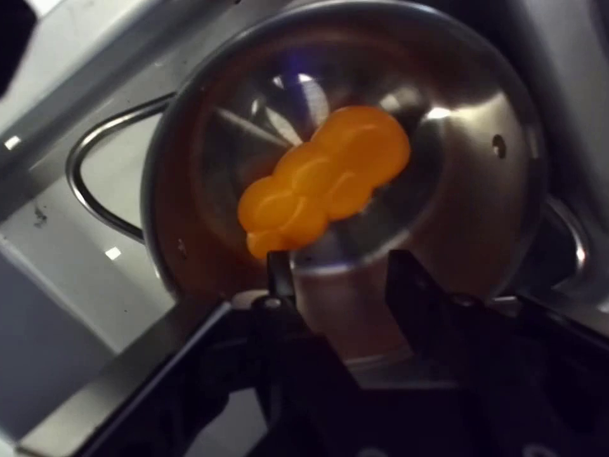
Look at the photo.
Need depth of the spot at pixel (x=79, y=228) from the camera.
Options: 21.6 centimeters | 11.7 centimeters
21.6 centimeters
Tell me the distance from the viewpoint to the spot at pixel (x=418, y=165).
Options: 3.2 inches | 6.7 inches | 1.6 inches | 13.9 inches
6.7 inches
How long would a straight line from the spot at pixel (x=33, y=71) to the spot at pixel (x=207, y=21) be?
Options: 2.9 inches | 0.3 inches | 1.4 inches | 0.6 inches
2.9 inches
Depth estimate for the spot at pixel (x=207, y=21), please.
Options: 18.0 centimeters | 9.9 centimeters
18.0 centimeters
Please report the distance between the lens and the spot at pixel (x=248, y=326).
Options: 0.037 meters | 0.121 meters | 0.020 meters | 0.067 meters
0.121 meters
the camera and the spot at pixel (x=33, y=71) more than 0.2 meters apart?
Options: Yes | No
No
